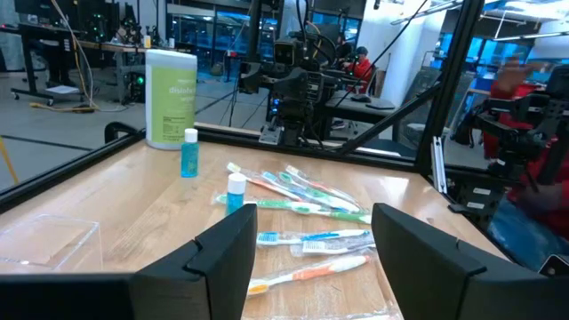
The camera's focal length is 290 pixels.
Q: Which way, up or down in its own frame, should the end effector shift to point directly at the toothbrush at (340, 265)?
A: Down.
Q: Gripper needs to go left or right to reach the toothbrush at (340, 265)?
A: Right.
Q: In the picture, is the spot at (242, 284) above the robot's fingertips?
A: No.
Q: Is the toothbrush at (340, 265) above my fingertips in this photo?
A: No.
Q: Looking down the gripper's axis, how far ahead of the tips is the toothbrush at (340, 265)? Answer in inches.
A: 8.0 in.
